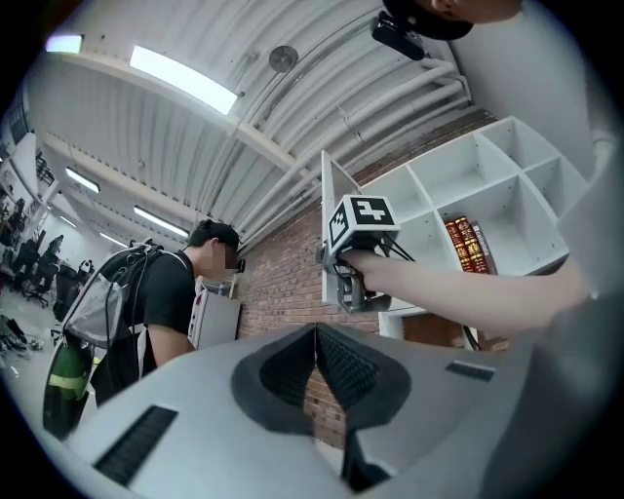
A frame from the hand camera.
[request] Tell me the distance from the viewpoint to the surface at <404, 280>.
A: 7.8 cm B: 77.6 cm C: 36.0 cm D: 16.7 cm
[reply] D
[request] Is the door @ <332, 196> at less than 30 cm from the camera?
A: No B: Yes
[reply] A
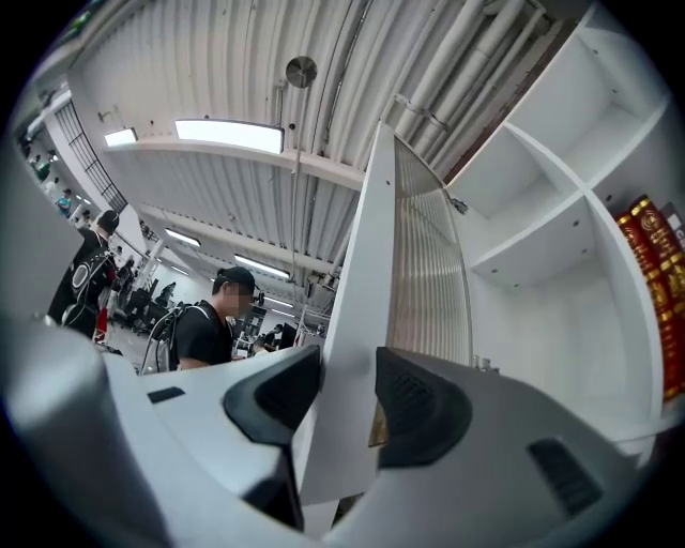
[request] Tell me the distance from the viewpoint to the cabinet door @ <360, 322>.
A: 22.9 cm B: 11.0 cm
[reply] B
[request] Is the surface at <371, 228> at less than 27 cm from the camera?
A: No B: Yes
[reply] B
